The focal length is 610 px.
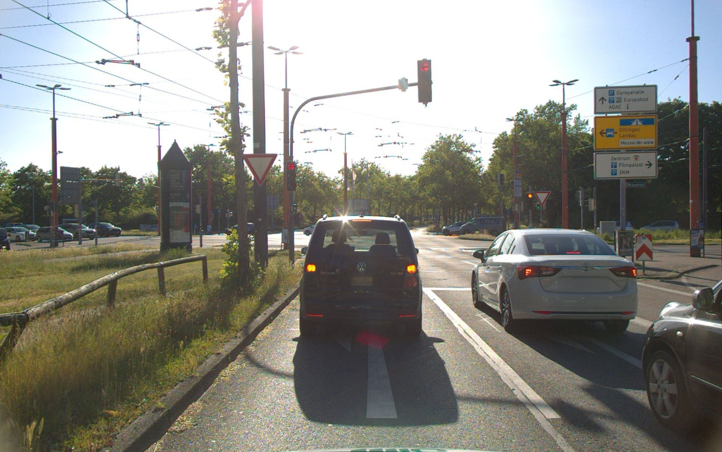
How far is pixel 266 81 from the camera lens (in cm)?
1460

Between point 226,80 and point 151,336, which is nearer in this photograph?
point 151,336

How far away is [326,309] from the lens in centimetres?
795

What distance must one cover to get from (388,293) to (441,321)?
2.19 m

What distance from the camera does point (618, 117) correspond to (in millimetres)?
22348

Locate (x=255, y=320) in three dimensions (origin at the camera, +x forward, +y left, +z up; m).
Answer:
(8.91, 1.64, -1.37)

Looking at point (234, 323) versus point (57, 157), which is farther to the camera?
point (57, 157)

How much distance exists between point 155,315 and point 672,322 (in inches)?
232

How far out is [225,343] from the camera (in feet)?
23.4

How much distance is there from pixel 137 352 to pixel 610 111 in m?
20.6

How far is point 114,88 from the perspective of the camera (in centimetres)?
2218

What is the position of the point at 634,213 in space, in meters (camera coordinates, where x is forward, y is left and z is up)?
(69.81, -30.81, 0.95)

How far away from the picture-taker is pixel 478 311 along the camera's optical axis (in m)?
11.0

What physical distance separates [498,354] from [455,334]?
1.28 metres

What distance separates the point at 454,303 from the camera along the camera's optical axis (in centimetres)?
1201

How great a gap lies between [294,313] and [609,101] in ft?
54.7

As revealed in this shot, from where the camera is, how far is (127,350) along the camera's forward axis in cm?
630

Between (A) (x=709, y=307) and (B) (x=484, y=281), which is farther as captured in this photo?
(B) (x=484, y=281)

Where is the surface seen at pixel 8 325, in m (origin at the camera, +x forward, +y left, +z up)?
(5.16, 3.05, -0.83)

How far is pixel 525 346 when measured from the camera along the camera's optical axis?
7.88m

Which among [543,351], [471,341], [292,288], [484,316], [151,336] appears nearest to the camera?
[151,336]

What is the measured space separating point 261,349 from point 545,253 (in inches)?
161

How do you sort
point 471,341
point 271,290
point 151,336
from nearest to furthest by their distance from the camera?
point 151,336, point 471,341, point 271,290
